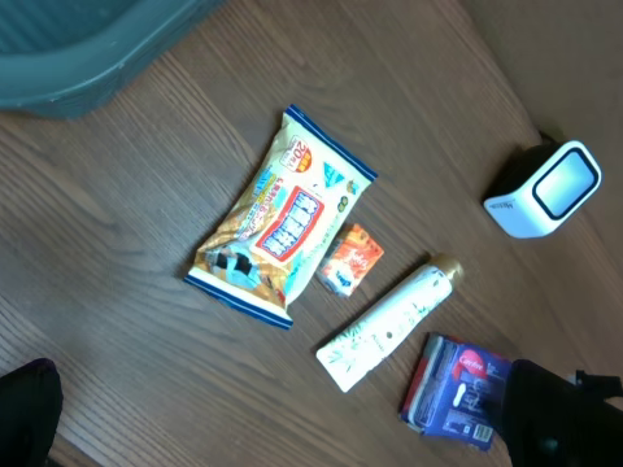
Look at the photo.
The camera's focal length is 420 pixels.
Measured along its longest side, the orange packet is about 3.1 inches.
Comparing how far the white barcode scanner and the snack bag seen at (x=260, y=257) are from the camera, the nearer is the snack bag.
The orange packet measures 2.1 inches across.
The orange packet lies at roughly 19.6 inches from the camera.
